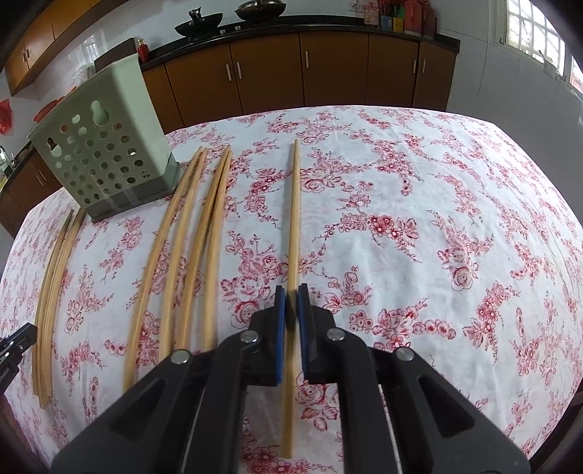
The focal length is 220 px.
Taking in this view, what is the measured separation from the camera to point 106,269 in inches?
5.77

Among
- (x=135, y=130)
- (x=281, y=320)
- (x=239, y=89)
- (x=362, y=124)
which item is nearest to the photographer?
(x=281, y=320)

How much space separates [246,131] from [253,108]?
43.74 inches

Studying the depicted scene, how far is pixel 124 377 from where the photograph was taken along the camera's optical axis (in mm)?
93

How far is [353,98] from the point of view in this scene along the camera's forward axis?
1.171m

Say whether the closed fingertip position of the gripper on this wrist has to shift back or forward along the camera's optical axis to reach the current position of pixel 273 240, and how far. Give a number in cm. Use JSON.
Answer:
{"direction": "forward", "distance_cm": 2.3}

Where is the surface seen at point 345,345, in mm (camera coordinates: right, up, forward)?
(18, -36, 67)

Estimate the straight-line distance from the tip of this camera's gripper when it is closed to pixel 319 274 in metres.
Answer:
0.022

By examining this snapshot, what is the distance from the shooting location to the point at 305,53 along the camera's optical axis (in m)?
0.910

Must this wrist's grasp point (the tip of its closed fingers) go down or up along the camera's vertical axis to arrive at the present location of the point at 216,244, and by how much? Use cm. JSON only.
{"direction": "up", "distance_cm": 3.2}

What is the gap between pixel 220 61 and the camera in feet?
2.852

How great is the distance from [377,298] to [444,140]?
0.259 meters

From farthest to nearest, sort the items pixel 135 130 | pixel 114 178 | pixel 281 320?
pixel 114 178 → pixel 135 130 → pixel 281 320

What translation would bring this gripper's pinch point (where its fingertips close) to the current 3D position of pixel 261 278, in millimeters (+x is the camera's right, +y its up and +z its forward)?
(-19, 11, 7)

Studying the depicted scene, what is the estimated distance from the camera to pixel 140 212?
7.22 inches

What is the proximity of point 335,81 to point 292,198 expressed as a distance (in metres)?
1.292

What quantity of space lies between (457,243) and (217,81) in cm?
130.9

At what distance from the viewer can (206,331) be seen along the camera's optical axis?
4.51 inches

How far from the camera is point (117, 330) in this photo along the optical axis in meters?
0.115

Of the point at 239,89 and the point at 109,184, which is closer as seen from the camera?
the point at 109,184

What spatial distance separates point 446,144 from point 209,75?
1.219 meters

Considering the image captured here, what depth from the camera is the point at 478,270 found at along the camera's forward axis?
0.398 ft

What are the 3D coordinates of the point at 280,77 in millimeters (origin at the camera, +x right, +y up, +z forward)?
(-59, 895, 1015)

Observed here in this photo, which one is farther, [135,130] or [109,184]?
[109,184]

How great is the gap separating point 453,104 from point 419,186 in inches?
68.44

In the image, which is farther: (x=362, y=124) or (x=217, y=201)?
(x=362, y=124)

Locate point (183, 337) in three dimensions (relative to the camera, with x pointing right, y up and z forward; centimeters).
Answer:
(-6.4, -5.9, 11.2)
